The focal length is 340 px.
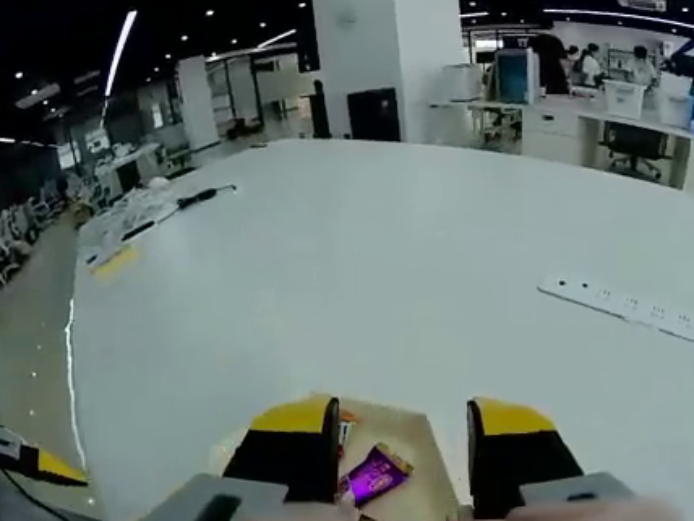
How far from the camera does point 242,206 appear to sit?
897mm

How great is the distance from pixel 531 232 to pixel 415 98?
256.0 cm

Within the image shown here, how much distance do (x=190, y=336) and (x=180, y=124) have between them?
767.2 centimetres

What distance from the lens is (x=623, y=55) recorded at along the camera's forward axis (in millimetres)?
4390

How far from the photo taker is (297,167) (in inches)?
45.60

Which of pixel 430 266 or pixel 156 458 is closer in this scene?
pixel 156 458

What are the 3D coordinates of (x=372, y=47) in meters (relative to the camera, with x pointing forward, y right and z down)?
(2.566, 0.153, -1.837)

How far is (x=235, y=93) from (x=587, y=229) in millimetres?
8194

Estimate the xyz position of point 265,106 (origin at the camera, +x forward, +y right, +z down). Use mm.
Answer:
(7254, -2003, -3512)

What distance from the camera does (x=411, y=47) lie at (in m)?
2.462

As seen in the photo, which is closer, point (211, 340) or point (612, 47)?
point (211, 340)

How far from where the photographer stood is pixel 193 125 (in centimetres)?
670.1

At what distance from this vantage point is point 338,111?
320.8cm

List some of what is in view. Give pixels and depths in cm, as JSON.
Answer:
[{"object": "purple packet", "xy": [375, 476], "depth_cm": 22.9}]

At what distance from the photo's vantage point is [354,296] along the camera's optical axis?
47.0 cm

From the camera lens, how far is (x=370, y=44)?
8.377 ft

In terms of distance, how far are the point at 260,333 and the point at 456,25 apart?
3.509 metres

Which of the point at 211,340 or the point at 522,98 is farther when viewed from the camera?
the point at 522,98
